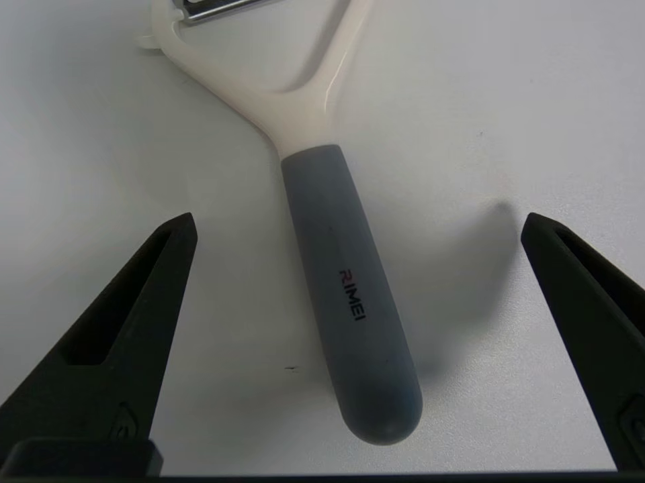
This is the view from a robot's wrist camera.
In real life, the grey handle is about 8 cm long.
